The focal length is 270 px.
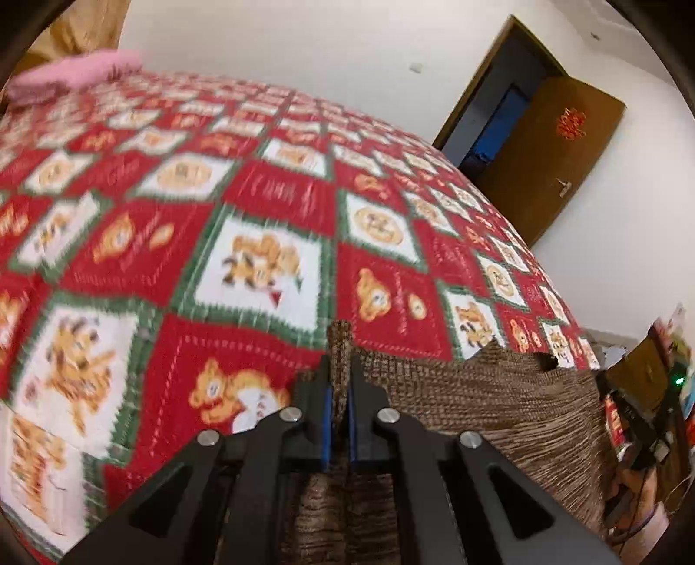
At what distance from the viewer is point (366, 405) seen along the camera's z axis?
0.088 m

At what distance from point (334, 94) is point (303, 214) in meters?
1.807

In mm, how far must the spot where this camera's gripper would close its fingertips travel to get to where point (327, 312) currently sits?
38

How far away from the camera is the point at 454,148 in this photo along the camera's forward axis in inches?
130.82

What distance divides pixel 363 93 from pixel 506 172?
1553mm

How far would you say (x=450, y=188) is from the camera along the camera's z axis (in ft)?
1.624

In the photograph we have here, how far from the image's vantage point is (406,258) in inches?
9.10

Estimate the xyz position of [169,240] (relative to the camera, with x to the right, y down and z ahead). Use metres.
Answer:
(-0.108, -0.036, 0.140)

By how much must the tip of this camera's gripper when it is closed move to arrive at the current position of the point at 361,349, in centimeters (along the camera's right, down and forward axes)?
(1.1, -0.7, 1.1)

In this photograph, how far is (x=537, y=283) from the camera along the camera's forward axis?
376mm

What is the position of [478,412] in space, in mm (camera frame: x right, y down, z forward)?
(87, 72, 140)

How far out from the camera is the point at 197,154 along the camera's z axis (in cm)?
22.0

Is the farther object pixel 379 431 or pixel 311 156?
pixel 311 156

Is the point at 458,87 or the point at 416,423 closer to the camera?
the point at 416,423

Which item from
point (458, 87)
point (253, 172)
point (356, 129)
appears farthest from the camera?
point (458, 87)

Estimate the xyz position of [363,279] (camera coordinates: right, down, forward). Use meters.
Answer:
(0.016, -0.013, 0.188)

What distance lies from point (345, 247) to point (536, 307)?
0.991 ft

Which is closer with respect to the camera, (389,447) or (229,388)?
(389,447)

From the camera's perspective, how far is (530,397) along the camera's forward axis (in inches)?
6.58

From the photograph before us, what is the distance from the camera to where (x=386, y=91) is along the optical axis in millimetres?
1459

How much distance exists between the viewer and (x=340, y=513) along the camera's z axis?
81mm

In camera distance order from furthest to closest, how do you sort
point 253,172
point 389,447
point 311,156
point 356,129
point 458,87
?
1. point 458,87
2. point 356,129
3. point 311,156
4. point 253,172
5. point 389,447

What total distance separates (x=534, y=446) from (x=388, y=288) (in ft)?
0.554

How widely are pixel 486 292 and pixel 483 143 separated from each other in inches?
169.37

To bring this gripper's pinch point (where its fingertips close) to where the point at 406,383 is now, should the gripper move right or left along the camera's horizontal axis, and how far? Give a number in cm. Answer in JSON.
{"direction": "right", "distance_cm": 3.6}

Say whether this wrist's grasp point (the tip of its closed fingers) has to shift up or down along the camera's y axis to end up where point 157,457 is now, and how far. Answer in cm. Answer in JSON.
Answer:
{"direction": "down", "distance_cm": 2.7}

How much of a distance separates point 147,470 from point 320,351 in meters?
0.102
